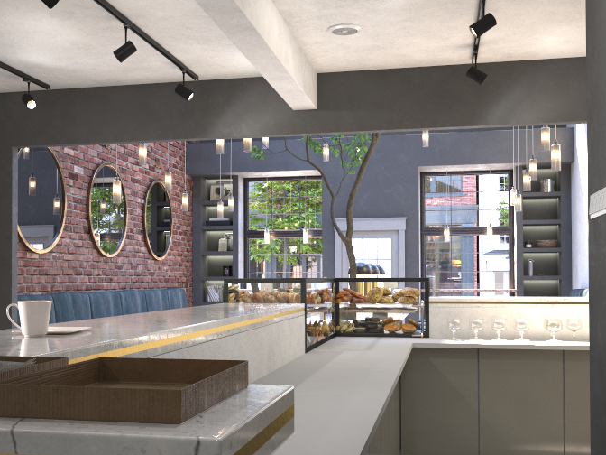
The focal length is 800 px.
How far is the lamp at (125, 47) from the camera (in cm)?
523.7
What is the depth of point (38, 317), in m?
2.210
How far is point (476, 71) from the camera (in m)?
5.833
